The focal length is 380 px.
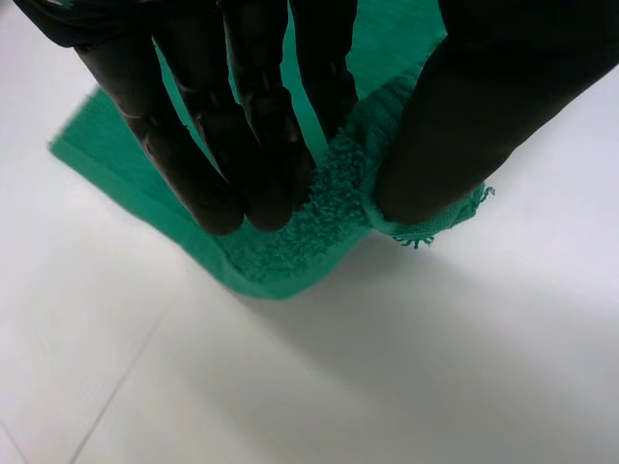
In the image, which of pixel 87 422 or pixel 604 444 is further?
pixel 87 422

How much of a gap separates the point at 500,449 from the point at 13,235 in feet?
1.358

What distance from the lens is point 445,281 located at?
0.249 metres

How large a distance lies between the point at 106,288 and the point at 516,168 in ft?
1.052

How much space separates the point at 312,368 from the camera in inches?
9.83

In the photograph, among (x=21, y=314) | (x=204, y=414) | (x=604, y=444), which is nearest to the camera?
(x=604, y=444)

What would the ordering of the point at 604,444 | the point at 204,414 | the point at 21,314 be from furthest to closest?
1. the point at 21,314
2. the point at 204,414
3. the point at 604,444

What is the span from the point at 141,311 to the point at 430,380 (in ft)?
0.699

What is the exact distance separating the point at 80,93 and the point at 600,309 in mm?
472

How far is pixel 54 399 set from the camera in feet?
0.921

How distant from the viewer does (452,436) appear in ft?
0.727

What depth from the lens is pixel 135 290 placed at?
11.61 inches

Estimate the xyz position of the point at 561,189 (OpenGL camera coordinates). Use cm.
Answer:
(16.8, 3.0, -25.1)

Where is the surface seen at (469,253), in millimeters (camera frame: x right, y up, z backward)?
(106, -12, -251)

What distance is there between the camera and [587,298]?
229 mm

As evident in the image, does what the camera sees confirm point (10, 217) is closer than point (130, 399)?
No

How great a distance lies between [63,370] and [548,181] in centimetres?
37.8

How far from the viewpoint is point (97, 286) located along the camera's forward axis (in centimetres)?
30.3

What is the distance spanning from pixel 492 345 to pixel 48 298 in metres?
0.337

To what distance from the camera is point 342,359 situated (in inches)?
9.75

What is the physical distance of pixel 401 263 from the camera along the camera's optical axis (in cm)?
25.8

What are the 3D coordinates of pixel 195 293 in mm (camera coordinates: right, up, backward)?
(-86, -44, -284)
